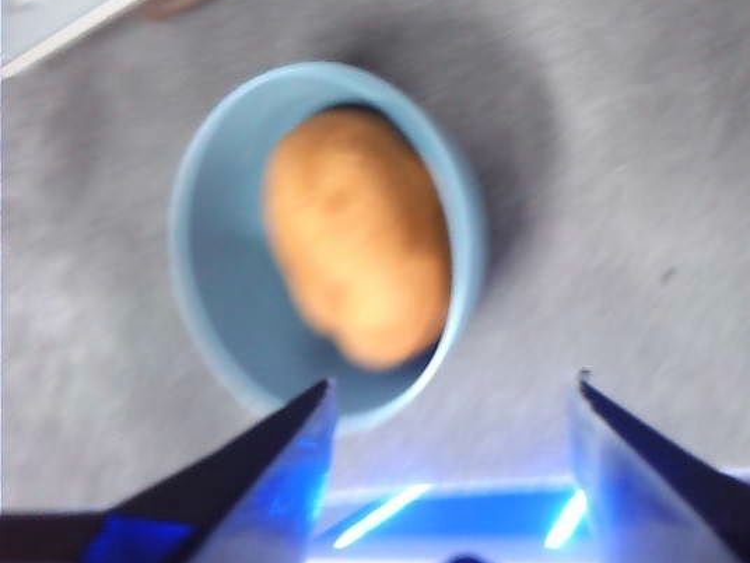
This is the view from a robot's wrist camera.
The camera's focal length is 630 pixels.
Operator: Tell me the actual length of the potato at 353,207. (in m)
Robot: 0.090 meters
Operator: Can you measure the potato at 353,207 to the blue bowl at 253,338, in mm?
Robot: 79 millimeters
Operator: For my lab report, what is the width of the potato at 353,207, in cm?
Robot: 6.0 centimeters
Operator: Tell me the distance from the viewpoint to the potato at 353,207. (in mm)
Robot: 199 millimeters
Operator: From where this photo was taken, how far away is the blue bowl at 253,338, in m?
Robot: 0.244 meters
